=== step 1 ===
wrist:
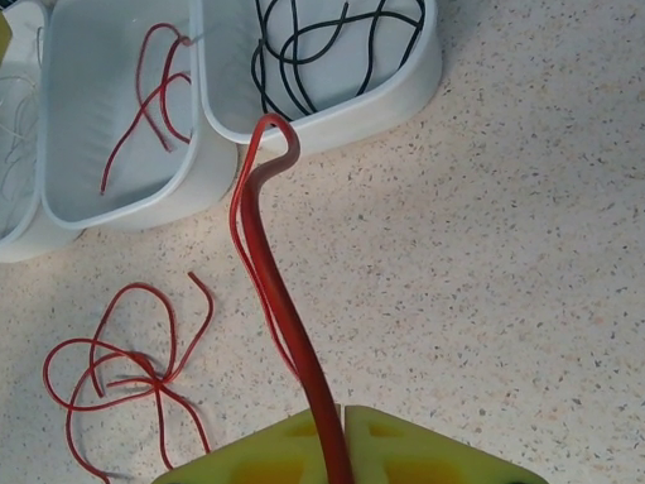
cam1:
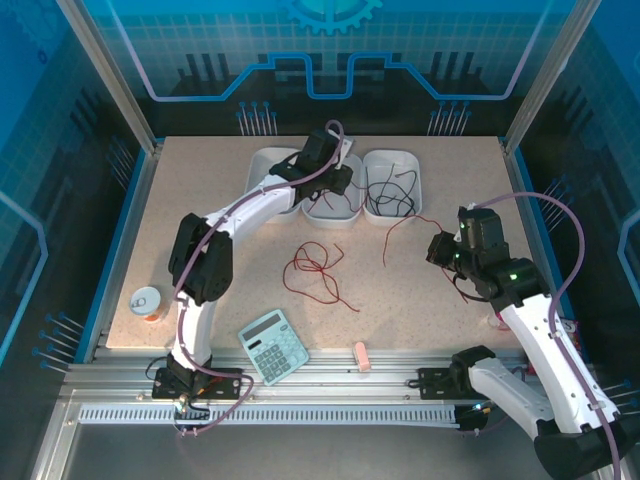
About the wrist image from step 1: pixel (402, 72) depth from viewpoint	27.2 centimetres.
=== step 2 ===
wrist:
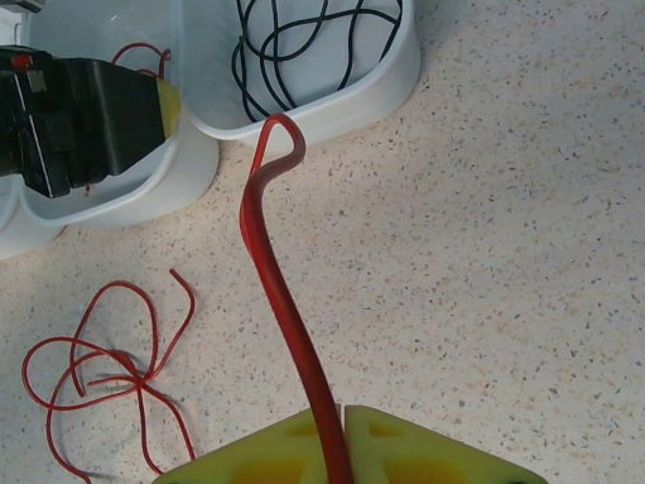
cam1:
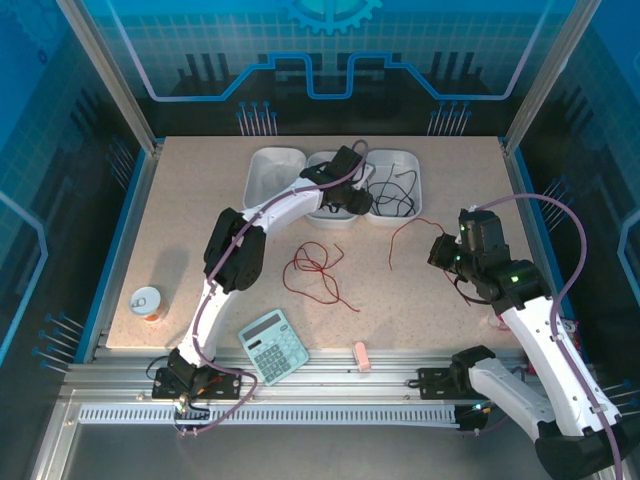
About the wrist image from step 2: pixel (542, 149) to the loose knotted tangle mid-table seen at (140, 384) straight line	33.0 centimetres.
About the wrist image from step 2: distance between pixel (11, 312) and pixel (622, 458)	50.4 centimetres.
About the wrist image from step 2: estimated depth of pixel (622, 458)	24.2 centimetres.
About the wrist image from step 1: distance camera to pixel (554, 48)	30.1 centimetres.
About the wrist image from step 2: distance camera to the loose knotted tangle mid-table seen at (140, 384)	38.1 centimetres.
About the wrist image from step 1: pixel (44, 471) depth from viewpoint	42.8 centimetres.
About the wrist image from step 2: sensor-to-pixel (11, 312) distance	47.2 centimetres.
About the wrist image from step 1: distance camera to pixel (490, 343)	28.3 centimetres.
